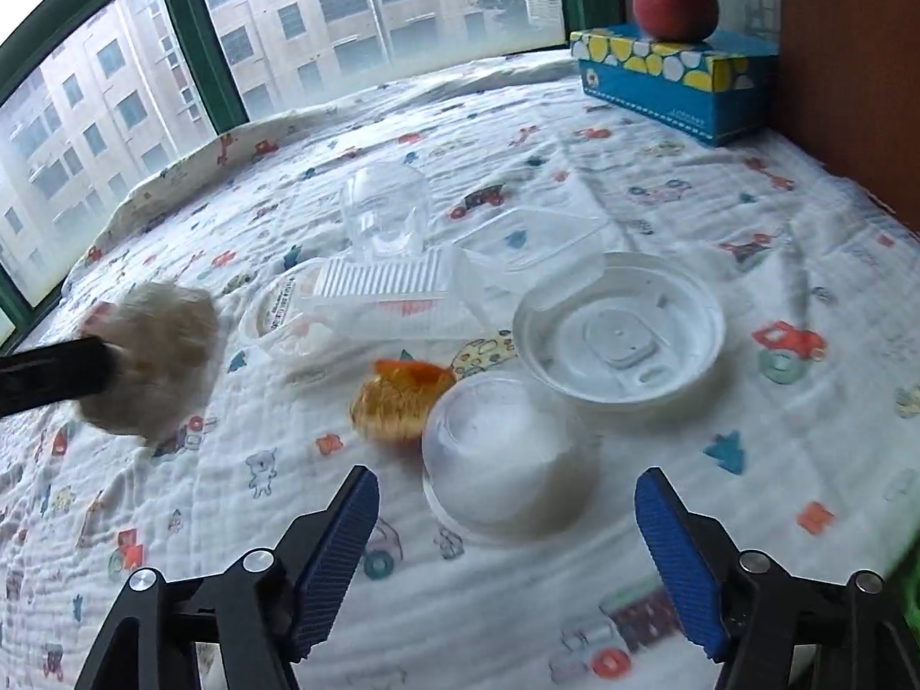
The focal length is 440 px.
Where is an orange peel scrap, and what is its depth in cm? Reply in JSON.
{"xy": [398, 399], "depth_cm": 18.3}
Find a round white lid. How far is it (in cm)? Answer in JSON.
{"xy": [620, 336], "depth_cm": 19.9}
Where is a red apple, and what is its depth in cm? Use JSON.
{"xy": [676, 5], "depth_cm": 27.4}
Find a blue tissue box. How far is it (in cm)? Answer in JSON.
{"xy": [673, 82], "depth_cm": 31.3}
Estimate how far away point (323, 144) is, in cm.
49.9
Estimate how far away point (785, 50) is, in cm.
24.6
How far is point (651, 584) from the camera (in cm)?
12.7
